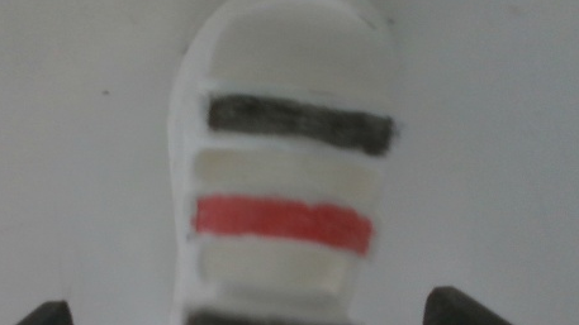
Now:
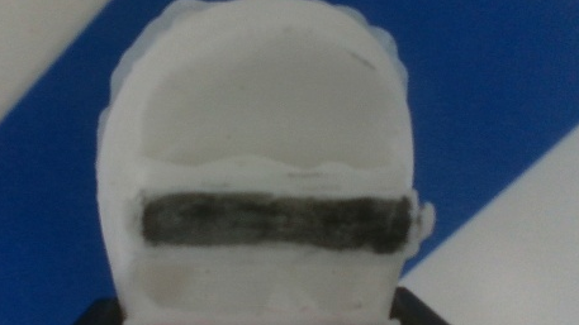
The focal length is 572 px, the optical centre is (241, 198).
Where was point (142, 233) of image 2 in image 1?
moved
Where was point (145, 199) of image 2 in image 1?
moved
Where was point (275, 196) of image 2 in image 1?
moved
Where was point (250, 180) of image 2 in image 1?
moved
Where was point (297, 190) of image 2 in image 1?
moved
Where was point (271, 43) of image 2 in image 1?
moved
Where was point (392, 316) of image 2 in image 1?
on the gripper
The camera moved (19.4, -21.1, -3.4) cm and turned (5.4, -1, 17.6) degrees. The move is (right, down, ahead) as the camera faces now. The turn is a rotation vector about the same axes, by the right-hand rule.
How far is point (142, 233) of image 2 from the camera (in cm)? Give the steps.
Same point in image 1: it moved, so can't triangulate
Depth by eye: about 8.7 cm
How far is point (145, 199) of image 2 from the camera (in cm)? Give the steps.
Same point in image 1: it moved, so can't triangulate
Depth by eye: about 8.6 cm
